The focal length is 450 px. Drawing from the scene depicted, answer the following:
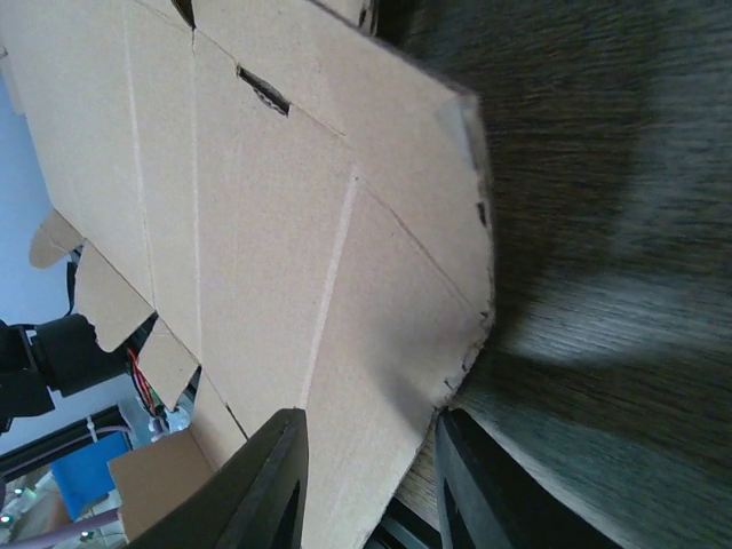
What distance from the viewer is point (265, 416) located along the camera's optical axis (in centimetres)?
20.0

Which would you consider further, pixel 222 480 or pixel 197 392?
pixel 197 392

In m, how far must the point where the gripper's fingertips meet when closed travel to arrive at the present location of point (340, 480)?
0.078

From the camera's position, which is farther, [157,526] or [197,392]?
[197,392]

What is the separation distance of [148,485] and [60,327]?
16.6 cm

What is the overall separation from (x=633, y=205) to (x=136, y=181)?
248 millimetres

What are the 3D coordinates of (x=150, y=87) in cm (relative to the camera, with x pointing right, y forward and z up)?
(-9.1, 18.8, 7.9)

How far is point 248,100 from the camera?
0.131 m

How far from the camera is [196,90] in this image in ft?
0.511

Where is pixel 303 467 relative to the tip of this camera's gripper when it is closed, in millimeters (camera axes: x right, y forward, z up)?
(-15, 2, -8)

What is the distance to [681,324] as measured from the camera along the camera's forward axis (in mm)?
64

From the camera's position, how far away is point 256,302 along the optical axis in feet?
0.561

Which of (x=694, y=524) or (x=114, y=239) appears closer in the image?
(x=694, y=524)

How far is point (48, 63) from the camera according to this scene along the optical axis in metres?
0.323

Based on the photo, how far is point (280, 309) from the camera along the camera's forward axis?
15.7 centimetres

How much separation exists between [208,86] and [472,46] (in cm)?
10.4

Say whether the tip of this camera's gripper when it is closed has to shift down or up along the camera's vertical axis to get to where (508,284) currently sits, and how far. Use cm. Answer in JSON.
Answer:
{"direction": "up", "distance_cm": 3.3}

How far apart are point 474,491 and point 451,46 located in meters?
0.074

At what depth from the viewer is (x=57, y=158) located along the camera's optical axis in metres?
0.422

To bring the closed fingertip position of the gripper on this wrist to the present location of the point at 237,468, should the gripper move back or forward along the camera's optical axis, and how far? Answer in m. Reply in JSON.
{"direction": "back", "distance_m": 0.029}

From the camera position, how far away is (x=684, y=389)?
65mm

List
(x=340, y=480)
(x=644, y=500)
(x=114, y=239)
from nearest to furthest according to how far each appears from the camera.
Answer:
(x=644, y=500) → (x=340, y=480) → (x=114, y=239)

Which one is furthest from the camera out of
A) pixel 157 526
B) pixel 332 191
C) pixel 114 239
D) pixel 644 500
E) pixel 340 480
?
pixel 114 239

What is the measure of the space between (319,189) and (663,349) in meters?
0.084

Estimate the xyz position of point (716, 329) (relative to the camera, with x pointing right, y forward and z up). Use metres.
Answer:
(0.048, 0.061, -0.008)

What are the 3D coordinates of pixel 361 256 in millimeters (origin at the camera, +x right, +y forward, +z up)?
(0, 113, 4)

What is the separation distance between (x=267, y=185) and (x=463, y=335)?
0.078 m
